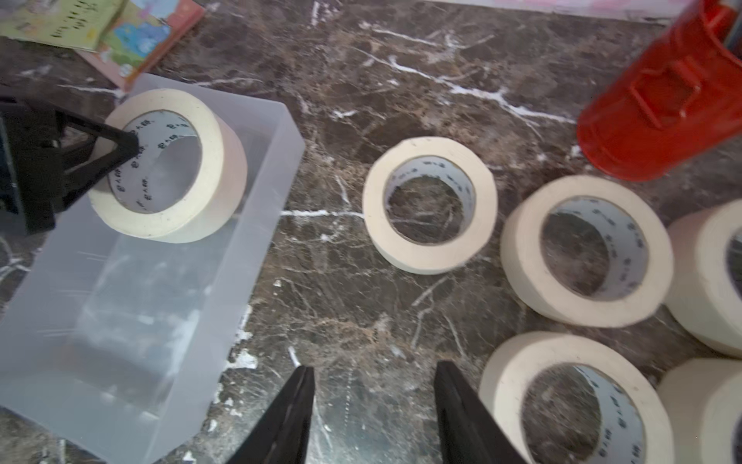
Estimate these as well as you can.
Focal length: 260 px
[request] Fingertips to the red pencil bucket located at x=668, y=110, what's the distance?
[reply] 27.0 centimetres
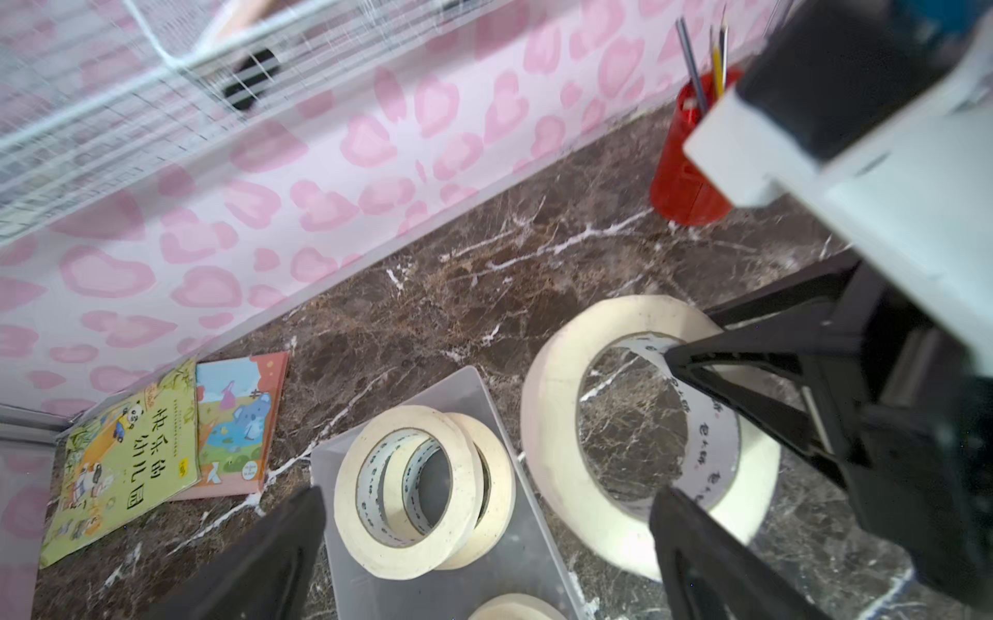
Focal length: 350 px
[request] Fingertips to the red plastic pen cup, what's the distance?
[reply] 40.2 centimetres
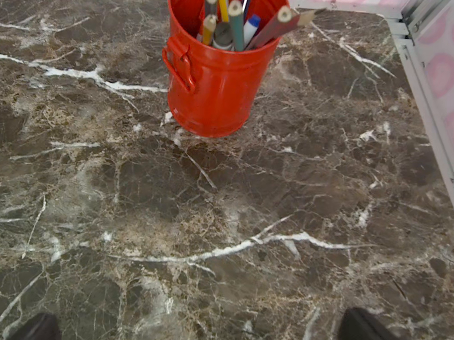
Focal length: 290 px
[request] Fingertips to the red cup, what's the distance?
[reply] 17.3 centimetres
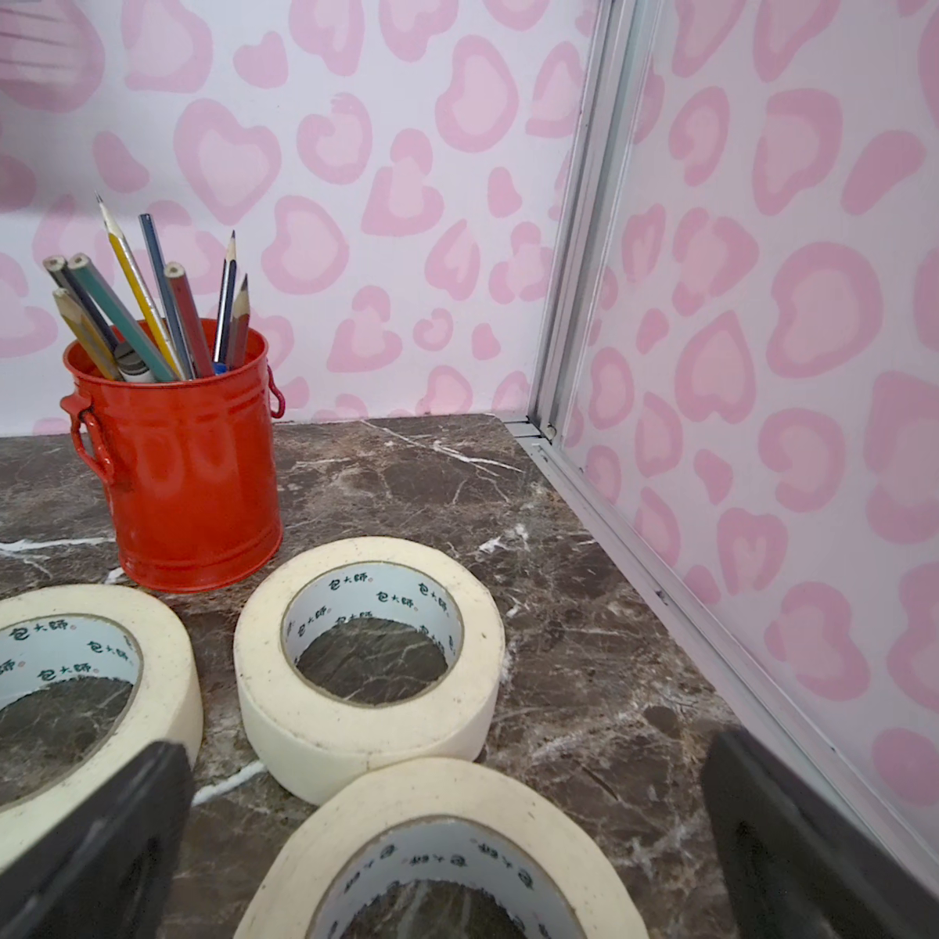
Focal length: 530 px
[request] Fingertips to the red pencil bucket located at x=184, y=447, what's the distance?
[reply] 20.6 centimetres
